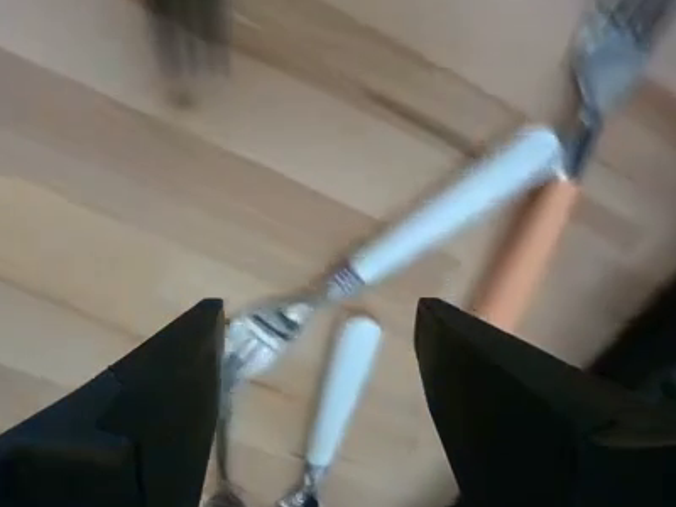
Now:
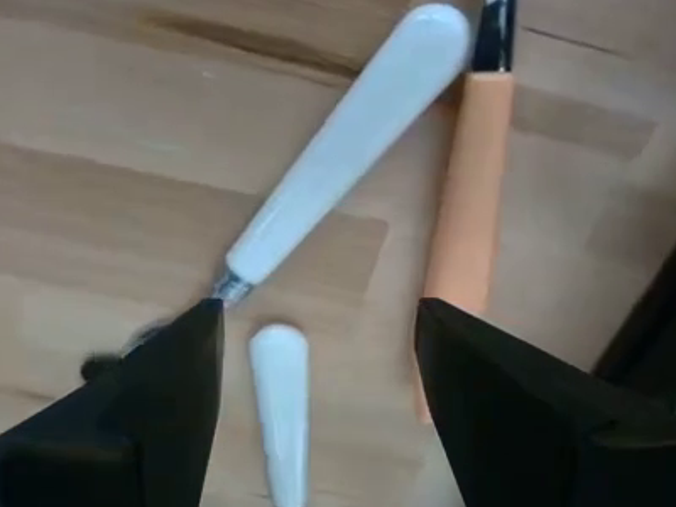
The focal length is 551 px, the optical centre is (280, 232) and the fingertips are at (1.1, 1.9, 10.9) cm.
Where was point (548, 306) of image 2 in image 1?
[548, 337]
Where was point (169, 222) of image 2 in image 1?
[310, 225]
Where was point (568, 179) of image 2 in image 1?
[586, 256]
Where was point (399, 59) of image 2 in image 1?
[511, 157]
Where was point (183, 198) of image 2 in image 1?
[327, 211]
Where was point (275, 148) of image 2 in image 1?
[401, 189]
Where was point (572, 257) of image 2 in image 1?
[571, 305]
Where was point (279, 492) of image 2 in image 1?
[313, 453]
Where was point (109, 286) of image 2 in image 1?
[242, 262]
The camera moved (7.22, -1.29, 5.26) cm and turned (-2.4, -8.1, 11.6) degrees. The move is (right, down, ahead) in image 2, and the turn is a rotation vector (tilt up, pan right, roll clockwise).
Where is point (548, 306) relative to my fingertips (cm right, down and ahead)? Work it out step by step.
Same point in image 1: (548, 337)
Lens distortion: small
With the camera's turn undone = (548, 337) rotated by (2.4, 8.1, -11.6) degrees = (665, 253)
Disparity in x = 665 − 548 = 117 px
Pixels from centre = 665 − 280 = 385 px
Depth = (focal length × move right − pixels from centre × move ahead) / disparity = (551 × 7.22 − 385 × 5.26) / 117 = (3978.22 − 2025.1) / 117 = 1953.12 / 117 = 16.7 cm
Right of the camera = (x − centre x) × depth / focal length = (548 − 280) × 16.7 / 551 = 8.1 cm
Down from the camera = (y − centre y) × depth / focal length = (306 − 232) × 16.7 / 551 = 2.2 cm
Offset = (right, down, depth) − fingertips = (8.1, 2.2, 16.7) − (1.1, 1.9, 10.9) = (7.0, 0.3, 5.8) cm
Between the fingers? no
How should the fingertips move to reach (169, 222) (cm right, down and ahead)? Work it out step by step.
Same point in image 1: (310, 225)
Lens distortion: small
With the camera's turn undone = (310, 225) rotated by (2.4, 8.1, -11.6) degrees = (384, 188)
Disparity in x = 384 − 169 = 215 px
Pixels from centre = 384 − 280 = 104 px
Depth = (focal length × move right − pixels from centre × move ahead) / disparity = (551 × 7.22 − 104 × 5.26) / 215 = (3978.22 − 547.04) / 215 = 3431.18 / 215 = 16.0 cm
Right of the camera = (x − centre x) × depth / focal length = (169 − 280) × 16.0 / 551 = -3.2 cm
Down from the camera = (y − centre y) × depth / focal length = (222 − 232) × 16.0 / 551 = -0.3 cm
Offset = (right, down, depth) − fingertips = (-3.2, -0.3, 16.0) − (1.1, 1.9, 10.9) = (-4.3, -2.2, 5.1) cm
Between the fingers? no
